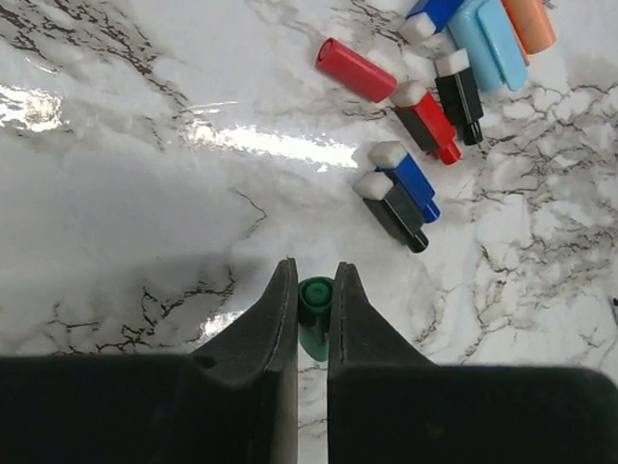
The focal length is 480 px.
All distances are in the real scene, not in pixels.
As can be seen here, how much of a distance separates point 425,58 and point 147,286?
0.472 feet

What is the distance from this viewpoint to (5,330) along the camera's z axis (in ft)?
0.458

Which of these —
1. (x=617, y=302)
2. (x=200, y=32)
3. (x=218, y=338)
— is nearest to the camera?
(x=218, y=338)

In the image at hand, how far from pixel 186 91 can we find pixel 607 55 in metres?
0.250

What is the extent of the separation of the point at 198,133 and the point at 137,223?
0.035 meters

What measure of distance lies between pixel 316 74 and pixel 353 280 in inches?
3.42

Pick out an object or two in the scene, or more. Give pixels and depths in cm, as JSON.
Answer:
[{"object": "small green pen cap", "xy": [314, 309], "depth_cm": 12.9}]

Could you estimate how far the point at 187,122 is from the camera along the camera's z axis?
0.156m

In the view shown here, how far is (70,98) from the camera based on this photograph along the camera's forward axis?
13.9 cm

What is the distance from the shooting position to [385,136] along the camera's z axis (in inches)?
7.64

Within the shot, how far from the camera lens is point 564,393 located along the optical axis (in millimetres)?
31

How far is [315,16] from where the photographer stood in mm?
172

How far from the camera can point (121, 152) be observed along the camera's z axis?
14.8 cm

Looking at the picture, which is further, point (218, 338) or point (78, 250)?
point (78, 250)

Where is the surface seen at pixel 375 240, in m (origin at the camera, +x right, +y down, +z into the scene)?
(0.028, 0.003, 0.198)

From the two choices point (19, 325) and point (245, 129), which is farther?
point (245, 129)

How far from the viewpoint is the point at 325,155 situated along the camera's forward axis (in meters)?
0.181

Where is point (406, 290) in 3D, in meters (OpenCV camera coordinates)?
(0.044, 0.026, 0.210)
